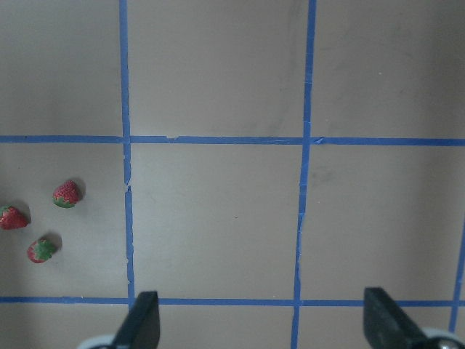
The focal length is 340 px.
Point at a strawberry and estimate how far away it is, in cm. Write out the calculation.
Location: (11, 219)
Edge pixels: (14, 207), (14, 228)
Size in pixels = 228 - 207 = 21 px
Actual size ≈ 2.9 cm
Depth = focal length × actual size / size in pixels = 340 × 2.9 / 21 = 47.0 cm
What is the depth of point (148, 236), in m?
0.480
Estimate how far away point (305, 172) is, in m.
0.466
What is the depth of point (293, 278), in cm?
49.1
